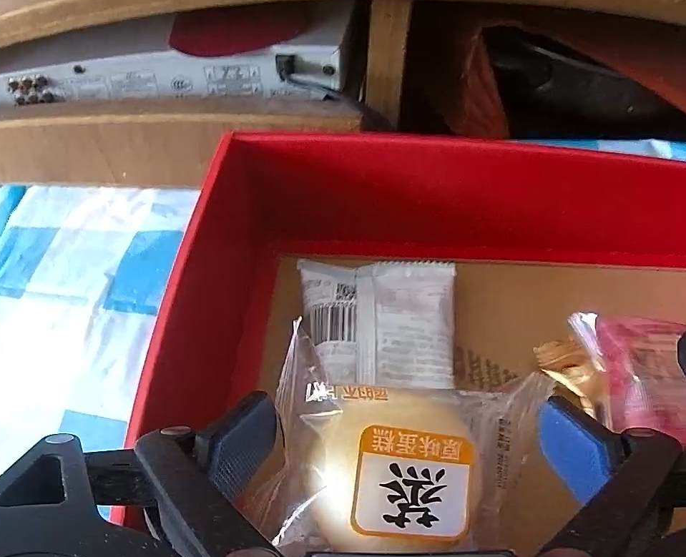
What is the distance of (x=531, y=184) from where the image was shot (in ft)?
0.760

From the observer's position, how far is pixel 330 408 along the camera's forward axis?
156 mm

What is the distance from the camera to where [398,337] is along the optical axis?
21.1 cm

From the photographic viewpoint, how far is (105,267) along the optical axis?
0.273 metres

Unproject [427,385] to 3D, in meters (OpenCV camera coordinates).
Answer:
(0.031, 0.040, 0.198)

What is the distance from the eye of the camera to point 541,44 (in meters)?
0.330

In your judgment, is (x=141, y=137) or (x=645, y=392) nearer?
(x=645, y=392)

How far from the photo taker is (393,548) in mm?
139

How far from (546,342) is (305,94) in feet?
0.631

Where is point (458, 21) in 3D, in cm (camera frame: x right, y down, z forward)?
(7.0, -16.7, 31.1)

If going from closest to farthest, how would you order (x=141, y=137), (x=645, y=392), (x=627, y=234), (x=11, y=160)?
(x=645, y=392) < (x=627, y=234) < (x=141, y=137) < (x=11, y=160)

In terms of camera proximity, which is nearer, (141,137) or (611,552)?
(611,552)

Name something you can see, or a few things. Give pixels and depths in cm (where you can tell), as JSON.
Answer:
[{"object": "clear-wrapped yellow cake", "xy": [407, 479]}, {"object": "red cardboard box", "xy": [484, 206], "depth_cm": 24.4}]

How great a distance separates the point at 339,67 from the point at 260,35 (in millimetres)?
53

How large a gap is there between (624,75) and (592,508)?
355 mm

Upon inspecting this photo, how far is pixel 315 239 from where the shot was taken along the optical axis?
0.268m

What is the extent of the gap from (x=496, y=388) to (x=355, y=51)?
0.709ft

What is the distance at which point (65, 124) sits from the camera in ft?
0.931
